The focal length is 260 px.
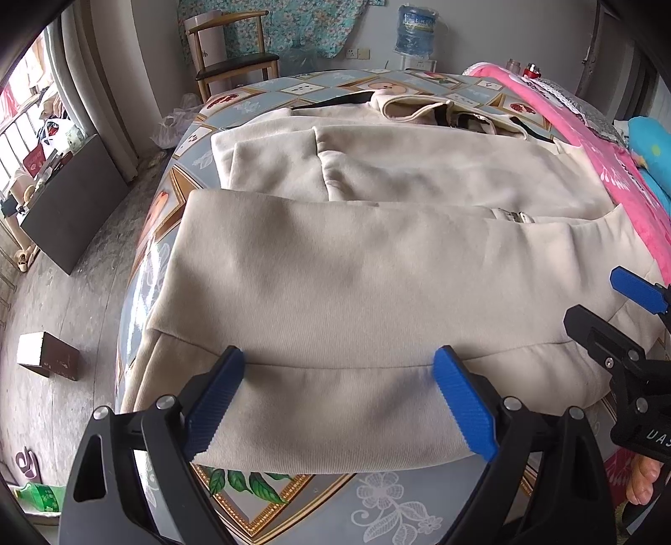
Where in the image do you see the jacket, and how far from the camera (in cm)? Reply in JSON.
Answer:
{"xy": [378, 268], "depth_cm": 13.3}

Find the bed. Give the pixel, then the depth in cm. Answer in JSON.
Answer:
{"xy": [260, 97], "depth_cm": 33.0}

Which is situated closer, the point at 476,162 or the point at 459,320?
the point at 459,320

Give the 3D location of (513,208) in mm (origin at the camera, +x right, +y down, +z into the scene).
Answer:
(138, -57, 161)

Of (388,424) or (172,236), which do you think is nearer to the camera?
(388,424)

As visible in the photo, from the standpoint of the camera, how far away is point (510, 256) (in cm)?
13.4

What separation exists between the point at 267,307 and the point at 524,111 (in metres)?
0.581

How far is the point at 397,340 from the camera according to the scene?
0.117m

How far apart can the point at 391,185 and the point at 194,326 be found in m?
0.154

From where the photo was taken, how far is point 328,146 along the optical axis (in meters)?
0.191

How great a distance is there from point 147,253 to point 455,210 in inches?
9.10

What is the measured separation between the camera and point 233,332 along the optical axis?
11.6 cm

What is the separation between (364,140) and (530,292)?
0.179 m

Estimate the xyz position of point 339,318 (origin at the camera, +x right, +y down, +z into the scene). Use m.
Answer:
(0.002, 0.017, 0.122)

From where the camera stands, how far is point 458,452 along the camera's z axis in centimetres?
8.8

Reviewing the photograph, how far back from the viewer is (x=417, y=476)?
0.094 metres

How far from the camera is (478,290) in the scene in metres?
0.127

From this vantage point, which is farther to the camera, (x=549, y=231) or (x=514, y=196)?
(x=514, y=196)

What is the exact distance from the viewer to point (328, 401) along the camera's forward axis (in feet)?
0.335
